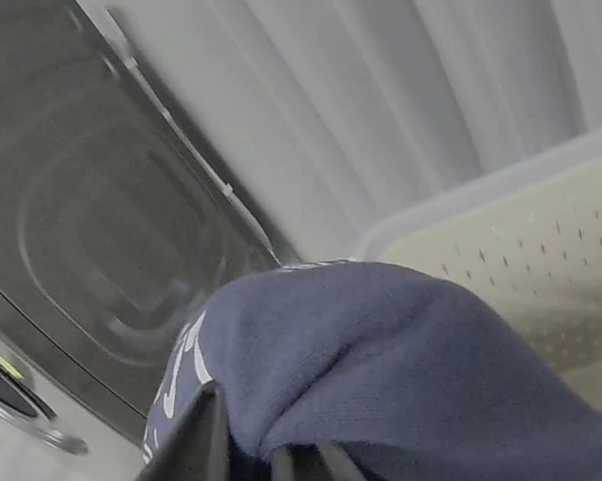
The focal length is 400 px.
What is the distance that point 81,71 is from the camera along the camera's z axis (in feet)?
1.38

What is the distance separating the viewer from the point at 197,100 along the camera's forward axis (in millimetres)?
674

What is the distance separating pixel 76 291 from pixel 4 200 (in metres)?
0.12

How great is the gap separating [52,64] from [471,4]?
0.61 m

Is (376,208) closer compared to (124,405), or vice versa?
(124,405)

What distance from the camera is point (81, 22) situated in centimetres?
43.3

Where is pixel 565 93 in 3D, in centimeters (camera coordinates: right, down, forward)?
(44.0, -22.1, 56.4)

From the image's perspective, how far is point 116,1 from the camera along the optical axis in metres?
0.56

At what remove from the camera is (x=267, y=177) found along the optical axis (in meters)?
0.78

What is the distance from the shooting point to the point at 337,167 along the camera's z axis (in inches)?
30.57

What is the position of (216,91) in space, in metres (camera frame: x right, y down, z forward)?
(-0.153, -0.275, 0.685)

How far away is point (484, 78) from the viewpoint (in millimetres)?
583

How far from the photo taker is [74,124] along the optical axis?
0.40 metres

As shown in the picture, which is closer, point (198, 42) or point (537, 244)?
point (537, 244)

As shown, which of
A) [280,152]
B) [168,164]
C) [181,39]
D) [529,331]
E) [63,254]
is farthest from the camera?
[280,152]

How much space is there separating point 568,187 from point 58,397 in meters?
0.52

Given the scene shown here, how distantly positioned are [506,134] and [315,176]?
37.9 cm
